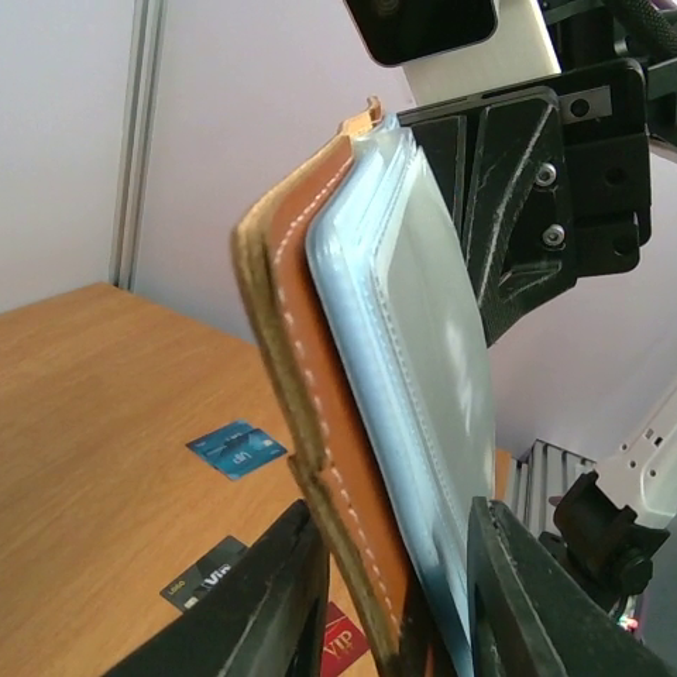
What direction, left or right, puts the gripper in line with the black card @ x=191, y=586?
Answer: left
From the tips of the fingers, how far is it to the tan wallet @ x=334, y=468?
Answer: 33 mm
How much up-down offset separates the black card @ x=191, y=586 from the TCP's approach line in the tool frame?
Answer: down: 317 mm
